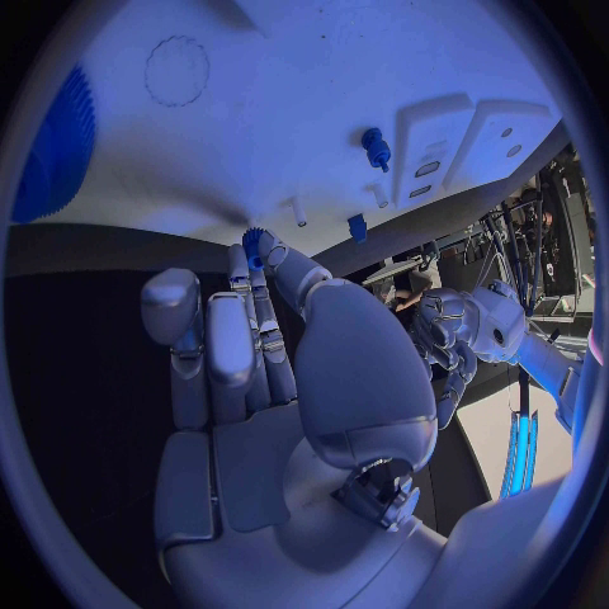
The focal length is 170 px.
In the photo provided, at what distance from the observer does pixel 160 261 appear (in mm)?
138

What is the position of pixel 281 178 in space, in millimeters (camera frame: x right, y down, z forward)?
(-12, -66, 99)

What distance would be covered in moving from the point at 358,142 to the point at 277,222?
90 mm

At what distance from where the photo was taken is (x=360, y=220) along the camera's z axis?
0.582 ft

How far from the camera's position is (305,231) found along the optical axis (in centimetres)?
18.5

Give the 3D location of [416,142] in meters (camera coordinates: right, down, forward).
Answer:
(0.076, -0.084, 0.076)

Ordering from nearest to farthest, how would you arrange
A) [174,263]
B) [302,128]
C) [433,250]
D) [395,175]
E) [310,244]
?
[302,128]
[395,175]
[174,263]
[310,244]
[433,250]

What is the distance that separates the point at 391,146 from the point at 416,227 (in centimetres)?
26.7

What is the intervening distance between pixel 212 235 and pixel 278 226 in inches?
2.42

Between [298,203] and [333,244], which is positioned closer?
[298,203]

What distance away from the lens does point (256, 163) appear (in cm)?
8.1

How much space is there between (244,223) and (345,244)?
193 millimetres

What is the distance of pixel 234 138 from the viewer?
62 mm

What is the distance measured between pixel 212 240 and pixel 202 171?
7.2 cm

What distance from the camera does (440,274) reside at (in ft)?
4.016

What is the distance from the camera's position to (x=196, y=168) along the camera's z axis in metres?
0.067

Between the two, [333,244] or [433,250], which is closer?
[333,244]

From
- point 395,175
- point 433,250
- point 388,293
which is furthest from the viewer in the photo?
point 388,293

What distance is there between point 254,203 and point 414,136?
11.4 centimetres

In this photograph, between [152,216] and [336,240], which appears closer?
[152,216]

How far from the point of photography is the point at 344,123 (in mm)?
70

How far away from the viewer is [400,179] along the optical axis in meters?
0.117

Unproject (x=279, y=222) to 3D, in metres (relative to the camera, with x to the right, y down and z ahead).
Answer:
(-0.019, -0.061, 0.152)
